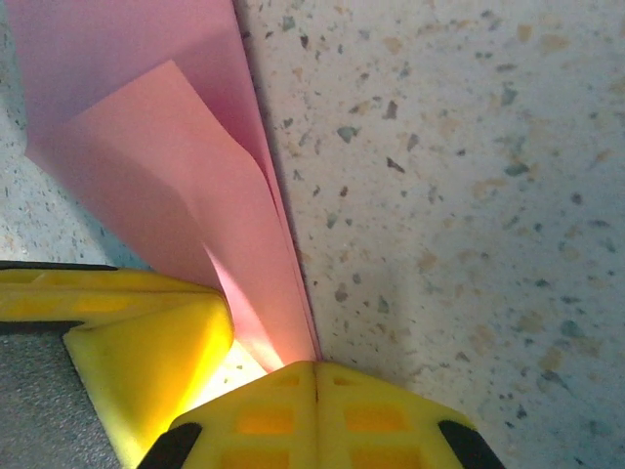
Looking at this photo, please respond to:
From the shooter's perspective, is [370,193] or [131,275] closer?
[370,193]

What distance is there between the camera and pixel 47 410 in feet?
0.223

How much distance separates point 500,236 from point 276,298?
0.172 ft

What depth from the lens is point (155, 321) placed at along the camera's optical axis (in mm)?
81

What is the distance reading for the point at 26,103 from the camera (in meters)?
0.141

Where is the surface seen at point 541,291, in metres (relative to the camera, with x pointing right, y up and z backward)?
(0.038, -0.009, -0.064)

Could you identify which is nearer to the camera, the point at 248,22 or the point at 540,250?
the point at 540,250

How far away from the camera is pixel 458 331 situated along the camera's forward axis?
2.87 inches

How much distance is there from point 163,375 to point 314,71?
0.071 meters

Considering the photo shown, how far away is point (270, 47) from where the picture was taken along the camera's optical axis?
0.270 ft

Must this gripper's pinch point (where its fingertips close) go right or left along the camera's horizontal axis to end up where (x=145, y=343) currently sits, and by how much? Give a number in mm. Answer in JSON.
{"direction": "left", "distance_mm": 36}

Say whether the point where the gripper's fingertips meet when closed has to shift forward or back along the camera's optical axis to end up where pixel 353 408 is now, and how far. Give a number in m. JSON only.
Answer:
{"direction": "back", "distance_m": 0.023}

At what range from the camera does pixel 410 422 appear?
0.208ft

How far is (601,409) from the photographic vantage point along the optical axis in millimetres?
63

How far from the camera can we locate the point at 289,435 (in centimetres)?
6.0

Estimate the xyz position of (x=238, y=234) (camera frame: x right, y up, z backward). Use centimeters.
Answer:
(-1.9, 0.1, -9.6)

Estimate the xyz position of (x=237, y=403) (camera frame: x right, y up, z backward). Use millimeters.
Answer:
(-14, -30, -70)

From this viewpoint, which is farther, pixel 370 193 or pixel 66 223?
pixel 66 223

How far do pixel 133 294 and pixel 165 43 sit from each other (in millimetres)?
65

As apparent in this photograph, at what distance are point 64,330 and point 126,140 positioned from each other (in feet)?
0.208

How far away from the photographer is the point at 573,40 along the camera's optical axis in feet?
0.182

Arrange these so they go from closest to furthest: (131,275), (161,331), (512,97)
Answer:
(512,97) → (161,331) → (131,275)

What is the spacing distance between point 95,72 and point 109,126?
0.77 inches

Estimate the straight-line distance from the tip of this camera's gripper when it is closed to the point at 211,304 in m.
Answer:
0.033

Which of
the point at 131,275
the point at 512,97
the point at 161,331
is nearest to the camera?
the point at 512,97

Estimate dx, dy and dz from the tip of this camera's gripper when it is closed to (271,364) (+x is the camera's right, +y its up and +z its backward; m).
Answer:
(-0.012, 0.001, -0.007)

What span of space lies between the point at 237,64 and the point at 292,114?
1.8 centimetres
